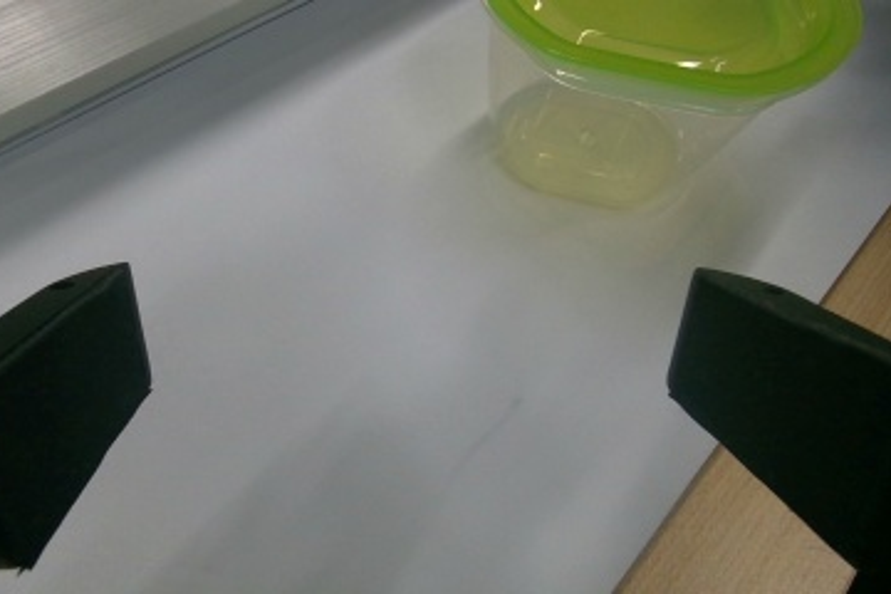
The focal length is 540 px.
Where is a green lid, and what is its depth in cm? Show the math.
Pixel: (751, 48)
Endpoints: (530, 48), (852, 48)
Apparent size = 852 - 530 = 322 px
True size ≈ 7.7 cm
Distance = focal length * true size / apparent size = 540 * 7.7 / 322 = 12.9 cm
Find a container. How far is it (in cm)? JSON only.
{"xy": [634, 80], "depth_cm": 12.8}
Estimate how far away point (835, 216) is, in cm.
18.8
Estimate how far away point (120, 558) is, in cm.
12.3
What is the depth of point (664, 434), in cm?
14.2
